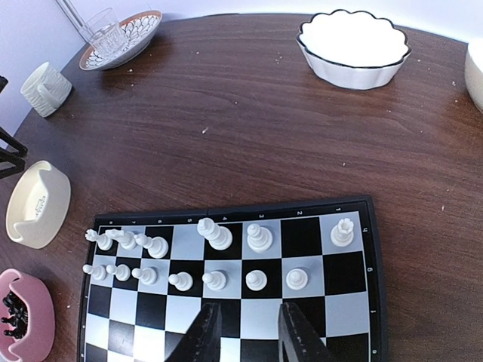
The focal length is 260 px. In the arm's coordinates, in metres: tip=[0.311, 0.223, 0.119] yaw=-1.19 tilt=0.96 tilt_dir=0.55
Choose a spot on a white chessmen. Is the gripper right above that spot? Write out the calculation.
White chessmen: pixel (219, 235)
Going straight down, the gripper lands at: (279, 314)
Offset right in the image ≈ -0.039 m
Offset up in the image ≈ 0.060 m
Image right, in the arm's axes = (cos(yaw), sin(yaw)) = (cos(-1.19), sin(-1.19)) = (0.372, -0.928)
Image up, in the arm's axes = (-sin(yaw), cos(yaw)) = (0.928, 0.372)
Move = offset right · image right + offset up · image up = -0.039 · (0.372, -0.928) + 0.060 · (0.928, 0.372) = (0.041, 0.059) m
New position = tip + move = (0.311, 0.223) + (0.041, 0.059) = (0.352, 0.282) m
Length of the move = √(0.041² + 0.059²) = 0.072 m
Lined up (within 0.02 m)? 0.072 ≥ 0.02, so no
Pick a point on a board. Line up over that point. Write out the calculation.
Board: pixel (133, 320)
Going straight down, the gripper lands at: (279, 314)
Offset right in the image ≈ -0.128 m
Offset up in the image ≈ -0.011 m
Image right, in the arm's axes = (cos(yaw), sin(yaw)) = (cos(-1.19), sin(-1.19)) = (0.372, -0.928)
Image up, in the arm's axes = (-sin(yaw), cos(yaw)) = (0.928, 0.372)
Move = offset right · image right + offset up · image up = -0.128 · (0.372, -0.928) + (-0.011) · (0.928, 0.372) = (-0.058, 0.115) m
New position = tip + move = (0.311, 0.223) + (-0.058, 0.115) = (0.253, 0.338) m
Length of the move = √((-0.058)² + 0.115²) = 0.129 m
Lined up before the move (within 0.02 m)? 0.129 ≥ 0.02, so no
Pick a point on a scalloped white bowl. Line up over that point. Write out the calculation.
Scalloped white bowl: pixel (356, 50)
Going straight down, the gripper lands at: (279, 314)
Offset right in the image ≈ 0.131 m
Offset up in the image ≈ 0.295 m
Image right, in the arm's axes = (cos(yaw), sin(yaw)) = (cos(-1.19), sin(-1.19)) = (0.372, -0.928)
Image up, in the arm's axes = (-sin(yaw), cos(yaw)) = (0.928, 0.372)
Move = offset right · image right + offset up · image up = 0.131 · (0.372, -0.928) + 0.295 · (0.928, 0.372) = (0.322, -0.012) m
New position = tip + move = (0.311, 0.223) + (0.322, -0.012) = (0.633, 0.211) m
Length of the move = √(0.322² + (-0.012)²) = 0.322 m
Lined up before the move (within 0.02 m)? 0.322 ≥ 0.02, so no
